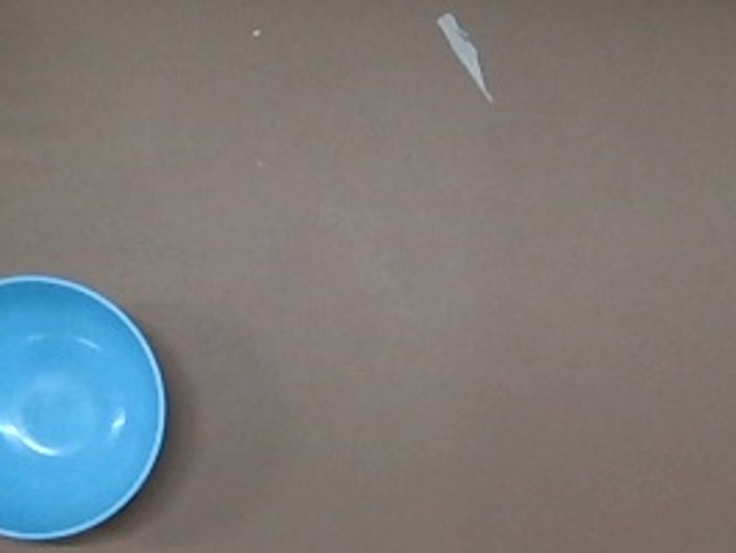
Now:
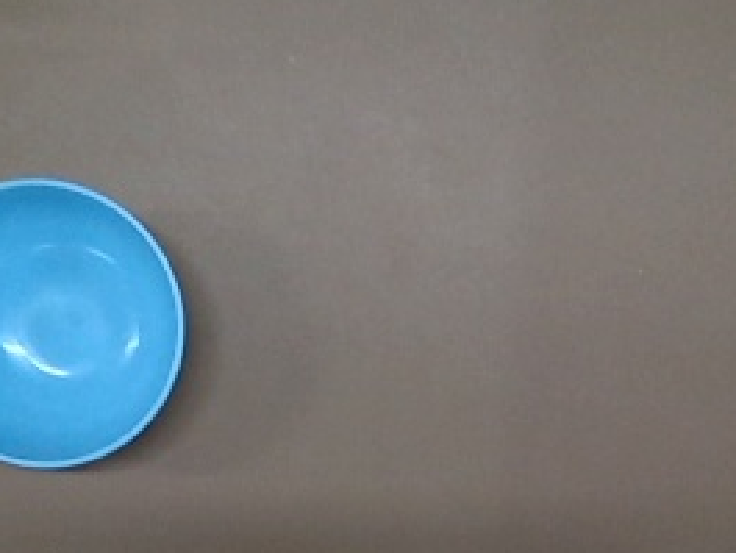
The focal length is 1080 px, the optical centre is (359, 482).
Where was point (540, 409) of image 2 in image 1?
[498, 474]
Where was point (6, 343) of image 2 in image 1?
[2, 425]
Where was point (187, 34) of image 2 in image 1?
[165, 145]
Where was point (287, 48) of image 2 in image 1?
[256, 154]
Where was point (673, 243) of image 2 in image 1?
[614, 318]
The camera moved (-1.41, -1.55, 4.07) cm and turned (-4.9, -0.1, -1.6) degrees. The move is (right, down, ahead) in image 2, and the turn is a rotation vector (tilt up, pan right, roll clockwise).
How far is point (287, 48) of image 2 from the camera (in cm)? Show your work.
In image 1: (256, 154)
Lens distortion: small
Corrected for the turn = (256, 154) rotated by (4.9, 0.1, 1.6) degrees = (266, 47)
Parallax in x = 266 - 287 = -21 px
Pixels from centre = 266 - 359 = -93 px
Depth = (focal length · move right - pixels from centre · move ahead) / parallax = (1080 · (-1.41) - (-93) · 4.07) / (-21) = (-1522.8 - (-378.51)) / (-21) = -1144.29 / (-21) = 54.5 cm
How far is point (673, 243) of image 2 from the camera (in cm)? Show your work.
In image 1: (614, 318)
Lens distortion: small
Corrected for the turn = (614, 318) rotated by (4.9, 0.1, 1.6) degrees = (626, 229)
Parallax in x = 626 - 673 = -47 px
Pixels from centre = 626 - 359 = 267 px
Depth = (focal length · move right - pixels from centre · move ahead) / parallax = (1080 · (-1.41) - 267 · 4.07) / (-47) = (-1522.8 - 1086.69) / (-47) = -2609.49 / (-47) = 55.5 cm
